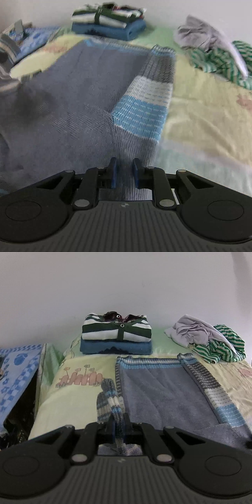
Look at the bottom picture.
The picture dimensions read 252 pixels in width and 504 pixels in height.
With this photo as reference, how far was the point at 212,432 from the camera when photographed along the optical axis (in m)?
0.23

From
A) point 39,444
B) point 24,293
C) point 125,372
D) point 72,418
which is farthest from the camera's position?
point 24,293

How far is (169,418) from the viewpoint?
0.27 meters

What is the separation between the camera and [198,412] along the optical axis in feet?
0.92

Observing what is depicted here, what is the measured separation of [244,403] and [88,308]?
67.1cm

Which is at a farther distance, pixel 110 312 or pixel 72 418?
pixel 110 312

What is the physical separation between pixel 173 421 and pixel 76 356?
354 millimetres

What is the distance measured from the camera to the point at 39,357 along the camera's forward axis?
18.95 inches

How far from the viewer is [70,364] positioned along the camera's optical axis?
0.41 meters

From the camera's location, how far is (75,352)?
473 mm

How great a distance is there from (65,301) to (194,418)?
2.077ft

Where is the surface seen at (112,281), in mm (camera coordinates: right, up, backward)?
(-54, 399, -496)

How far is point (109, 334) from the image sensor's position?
1.344 ft

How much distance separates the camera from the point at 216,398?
1.003 ft

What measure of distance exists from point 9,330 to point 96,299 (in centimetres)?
50.7

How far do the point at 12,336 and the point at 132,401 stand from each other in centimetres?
73.1

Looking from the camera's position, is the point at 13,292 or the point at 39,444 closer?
the point at 39,444

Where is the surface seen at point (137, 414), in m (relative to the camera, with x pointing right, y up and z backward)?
(0.024, -0.071, -0.276)

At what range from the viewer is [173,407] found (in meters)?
0.29

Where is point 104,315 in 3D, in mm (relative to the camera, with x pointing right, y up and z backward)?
(-78, 229, -493)

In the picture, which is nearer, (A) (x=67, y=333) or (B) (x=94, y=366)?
(B) (x=94, y=366)

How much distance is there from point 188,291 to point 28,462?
0.73 metres

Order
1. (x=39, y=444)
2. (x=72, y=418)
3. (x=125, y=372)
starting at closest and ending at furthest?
(x=39, y=444), (x=72, y=418), (x=125, y=372)
